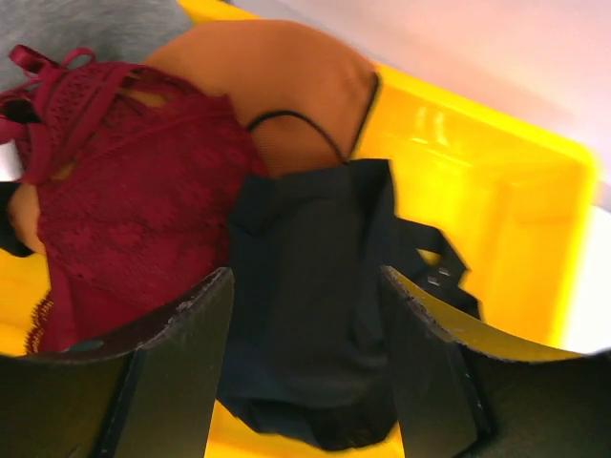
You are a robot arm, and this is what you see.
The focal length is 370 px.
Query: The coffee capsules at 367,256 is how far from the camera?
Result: Not visible
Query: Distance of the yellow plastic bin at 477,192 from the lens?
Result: 29.4 centimetres
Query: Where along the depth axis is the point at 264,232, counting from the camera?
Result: 18.3 centimetres
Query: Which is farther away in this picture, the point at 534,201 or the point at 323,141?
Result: The point at 534,201
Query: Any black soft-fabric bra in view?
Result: Yes
